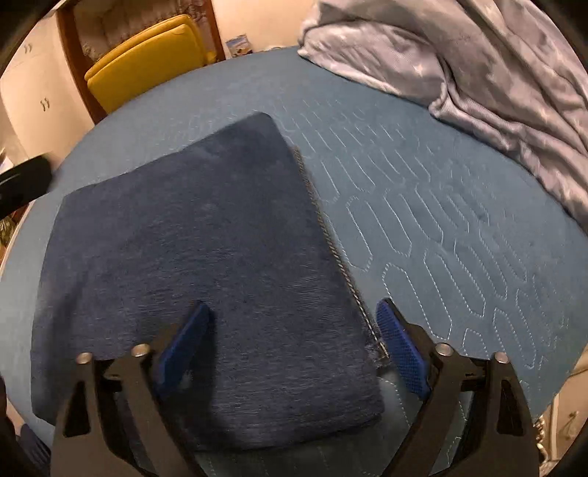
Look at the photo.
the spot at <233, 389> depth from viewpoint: 9 centimeters.
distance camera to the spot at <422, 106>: 30 centimeters.
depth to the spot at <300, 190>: 15 centimeters.
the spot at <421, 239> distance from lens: 16 centimeters.
